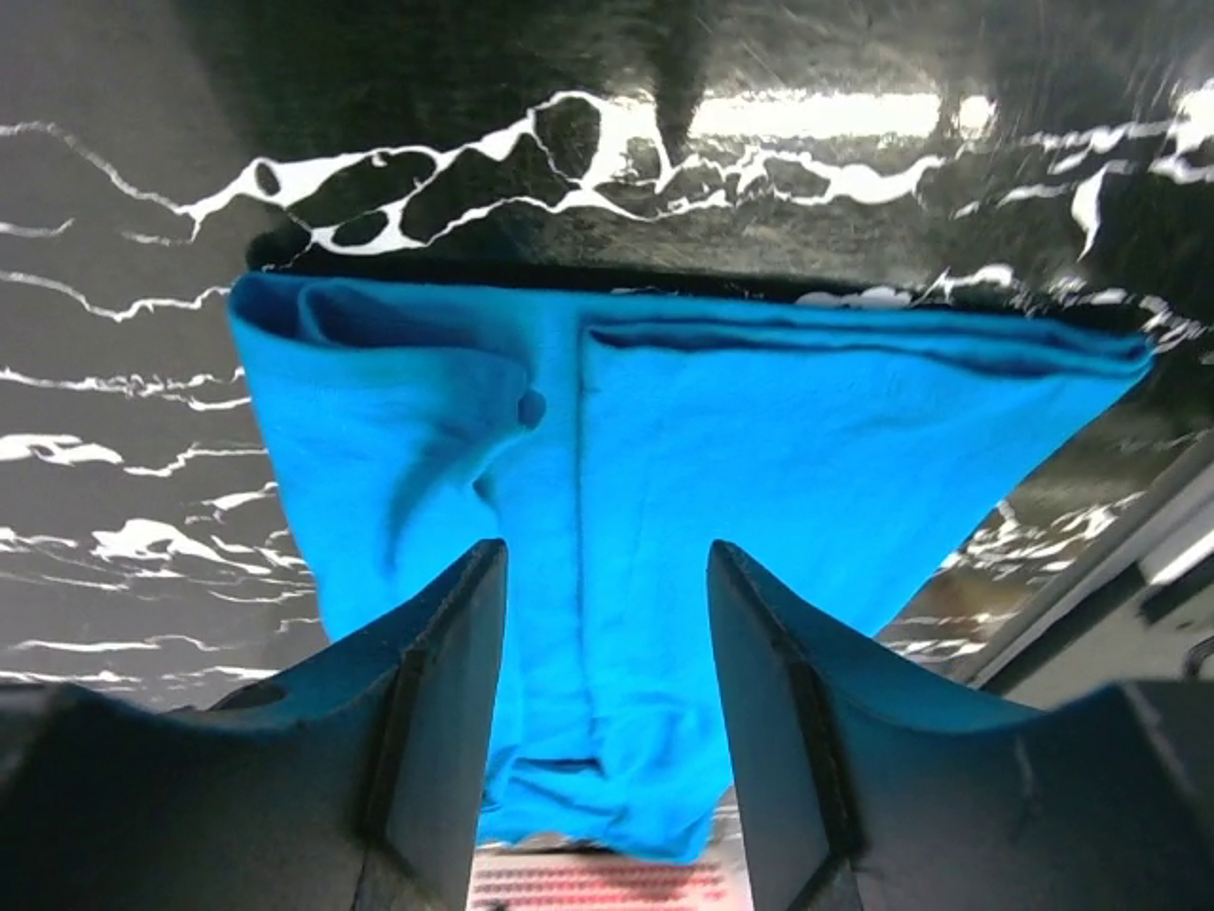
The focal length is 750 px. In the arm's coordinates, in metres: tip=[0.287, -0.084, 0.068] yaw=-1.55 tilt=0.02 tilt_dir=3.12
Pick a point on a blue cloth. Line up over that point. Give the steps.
Blue cloth: at (604, 431)
Where the gripper would land: (606, 371)
Error right in the image ~ -0.002 m
Error up in the image ~ -0.027 m
Image right, in the arm's axes = (cos(yaw), sin(yaw)) = (cos(-1.55), sin(-1.55)) = (0.021, -1.000)
Image up, in the arm's axes = (-sin(yaw), cos(yaw)) = (1.000, 0.021)
Move = error right * image right + error up * image up = -0.002 * (0.021, -1.000) + (-0.027) * (1.000, 0.021) = (-0.027, 0.001) m
Target = tip + move = (0.287, -0.084) + (-0.027, 0.001) = (0.260, -0.083) m
Distance to move = sqrt((-0.027)**2 + 0.001**2) = 0.027 m
Lined up already (within 0.02 m)? 0.027 >= 0.02, so no
